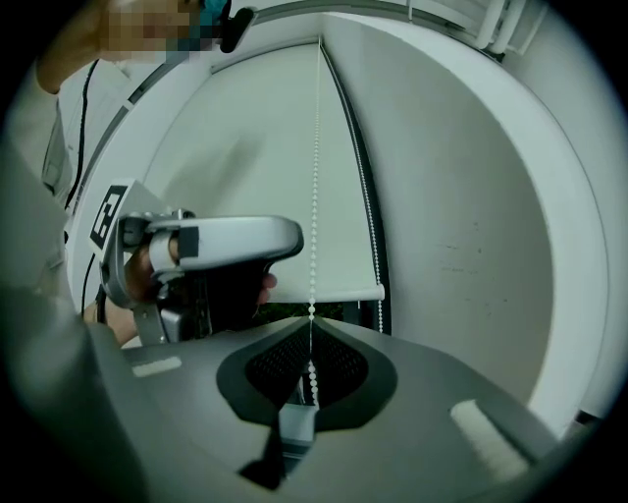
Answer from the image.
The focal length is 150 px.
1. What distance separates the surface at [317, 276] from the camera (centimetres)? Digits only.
21.2
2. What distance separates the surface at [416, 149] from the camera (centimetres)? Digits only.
11.7
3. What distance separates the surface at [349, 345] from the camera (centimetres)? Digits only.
6.8
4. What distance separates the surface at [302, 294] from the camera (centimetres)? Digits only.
20.8
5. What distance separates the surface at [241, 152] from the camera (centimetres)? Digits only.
26.7
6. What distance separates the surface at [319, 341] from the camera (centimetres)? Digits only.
9.5
